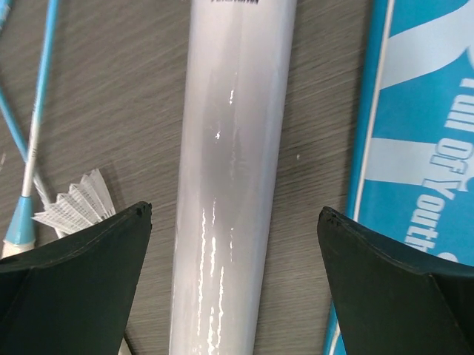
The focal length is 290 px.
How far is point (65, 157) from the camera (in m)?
0.280
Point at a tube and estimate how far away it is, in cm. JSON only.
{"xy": [239, 38], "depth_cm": 15.9}
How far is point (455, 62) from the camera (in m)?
0.170
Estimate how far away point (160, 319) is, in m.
0.276
